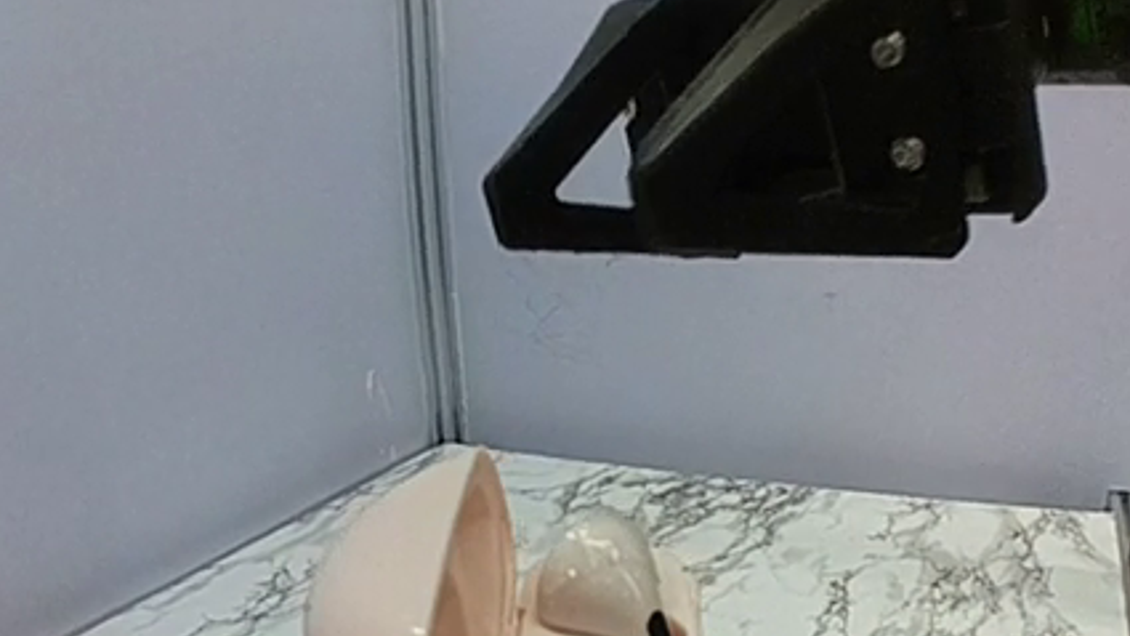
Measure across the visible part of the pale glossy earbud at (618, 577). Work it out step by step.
True span ≈ 1.3 cm
Opposite edges: (543, 560), (660, 587)
Span in the image = √((660 - 543)² + (587 - 560)²) = 120 px
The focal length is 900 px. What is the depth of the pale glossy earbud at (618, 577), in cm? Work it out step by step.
Distance from the camera = focal length × true span / span in the image = 900 × 1.3 / 120 = 9.8 cm
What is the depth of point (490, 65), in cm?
93.3
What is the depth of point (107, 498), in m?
0.650
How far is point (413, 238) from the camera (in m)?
0.990
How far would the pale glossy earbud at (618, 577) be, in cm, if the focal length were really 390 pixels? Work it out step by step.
Distance from the camera = focal length × true span / span in the image = 390 × 1.3 / 120 = 4.2 cm
